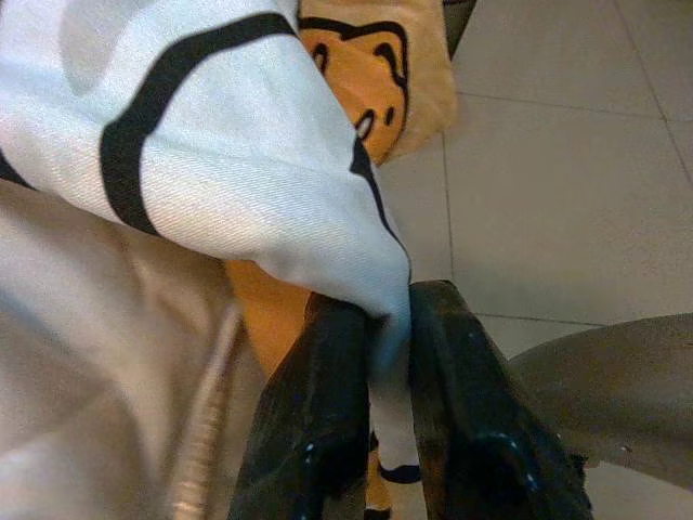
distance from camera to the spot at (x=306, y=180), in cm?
Its depth is about 7.5 cm.
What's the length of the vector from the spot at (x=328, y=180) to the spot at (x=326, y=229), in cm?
1.1 cm or so.
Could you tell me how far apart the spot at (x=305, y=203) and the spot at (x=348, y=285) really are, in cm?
~1.6 cm
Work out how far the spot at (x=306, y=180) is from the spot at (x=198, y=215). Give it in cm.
I get 1.9 cm.
